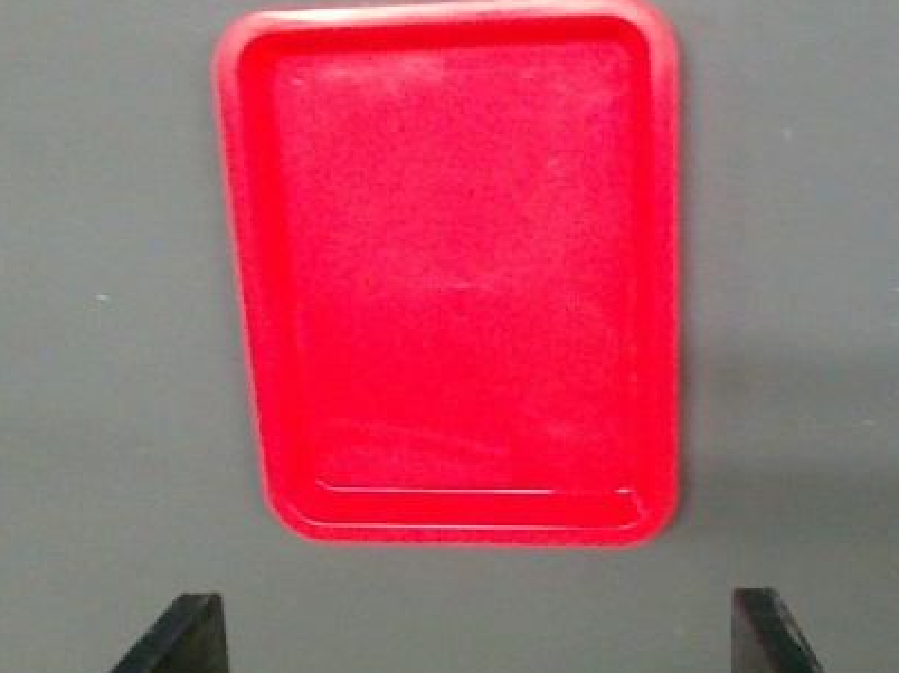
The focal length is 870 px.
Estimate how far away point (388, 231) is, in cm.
54.3
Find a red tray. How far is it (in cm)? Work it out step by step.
Position in the image: (452, 171)
Endpoints: (446, 3), (446, 539)
Apparent size = 539 − 3 = 536 px
True size ≈ 33.0 cm
Distance from the camera = focal length × true size ÷ apparent size = 870 × 33.0 ÷ 536 = 53.6 cm
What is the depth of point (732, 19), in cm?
49.3
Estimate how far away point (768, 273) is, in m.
0.528
